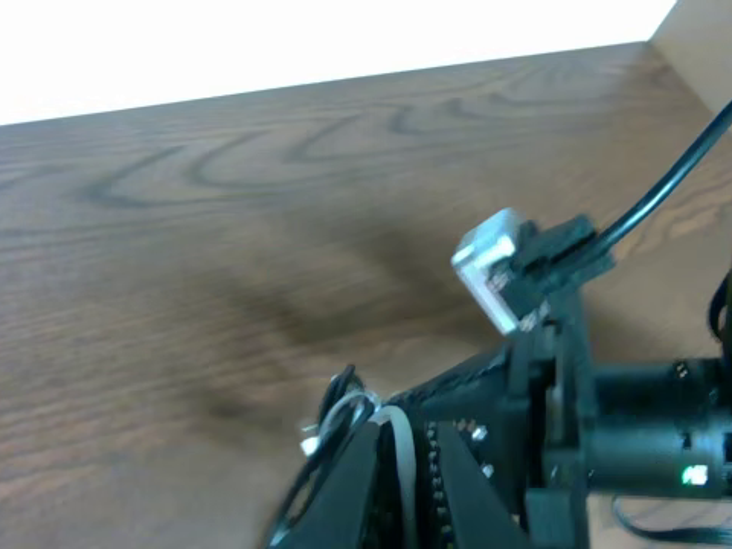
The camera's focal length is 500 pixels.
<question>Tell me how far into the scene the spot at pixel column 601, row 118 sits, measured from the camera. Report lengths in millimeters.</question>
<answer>Around 696 millimeters.</answer>
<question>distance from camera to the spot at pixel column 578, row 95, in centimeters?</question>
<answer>Somewhere near 70.9 centimeters.</answer>
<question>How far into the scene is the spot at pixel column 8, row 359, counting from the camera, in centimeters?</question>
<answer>Roughly 40.1 centimeters from the viewpoint.</answer>
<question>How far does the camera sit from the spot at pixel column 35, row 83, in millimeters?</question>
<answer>It's about 483 millimeters away.</answer>
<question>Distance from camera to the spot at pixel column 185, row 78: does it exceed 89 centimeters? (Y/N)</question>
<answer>N.</answer>
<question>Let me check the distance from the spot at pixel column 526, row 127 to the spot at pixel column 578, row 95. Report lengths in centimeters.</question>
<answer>It's about 13.3 centimeters.</answer>
